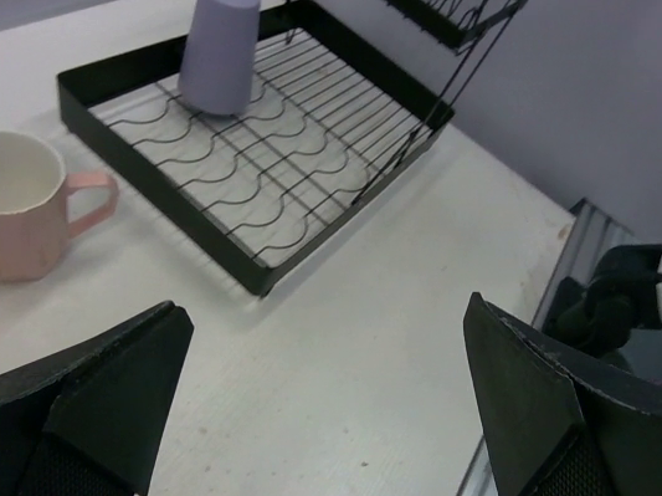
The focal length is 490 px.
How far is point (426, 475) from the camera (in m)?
0.437
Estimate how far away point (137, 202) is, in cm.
49.1
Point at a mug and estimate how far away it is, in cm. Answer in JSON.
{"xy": [9, 187], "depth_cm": 37.3}
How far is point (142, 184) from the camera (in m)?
0.459
